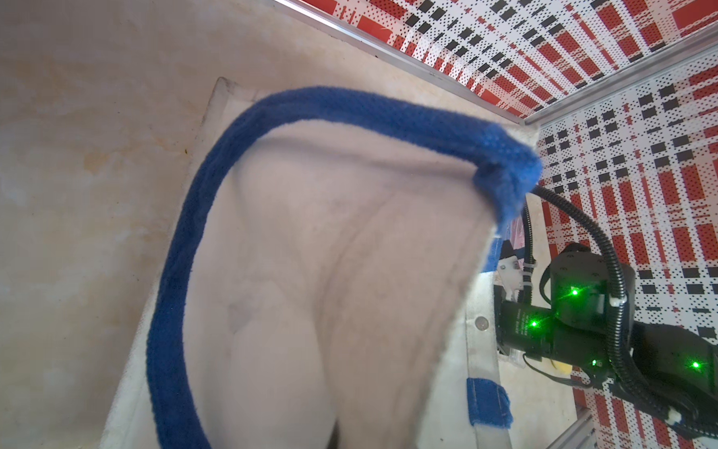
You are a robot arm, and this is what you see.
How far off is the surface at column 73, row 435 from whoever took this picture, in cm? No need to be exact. about 22 centimeters
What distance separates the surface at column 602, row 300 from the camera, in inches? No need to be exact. about 10 inches
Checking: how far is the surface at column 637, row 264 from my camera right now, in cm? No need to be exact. about 62 centimeters
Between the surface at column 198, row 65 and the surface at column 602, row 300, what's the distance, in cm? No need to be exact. about 49 centimeters
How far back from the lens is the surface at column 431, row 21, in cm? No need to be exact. about 50 centimeters
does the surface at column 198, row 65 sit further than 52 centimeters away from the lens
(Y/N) N
